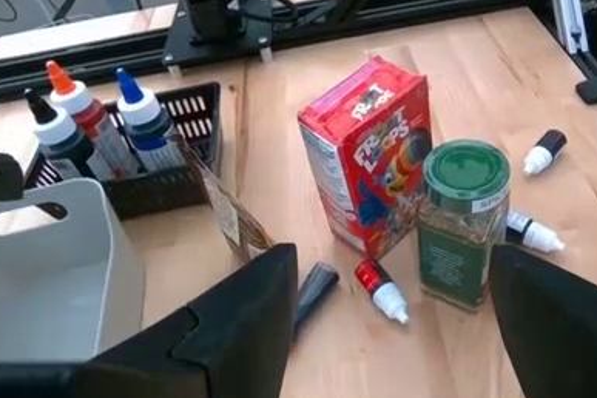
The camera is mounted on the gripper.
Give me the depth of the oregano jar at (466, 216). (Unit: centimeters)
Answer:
25.8
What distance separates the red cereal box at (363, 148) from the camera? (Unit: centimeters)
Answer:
29.2
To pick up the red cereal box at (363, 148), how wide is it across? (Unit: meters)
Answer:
0.082
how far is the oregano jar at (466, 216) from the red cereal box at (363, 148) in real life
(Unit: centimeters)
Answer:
7.3
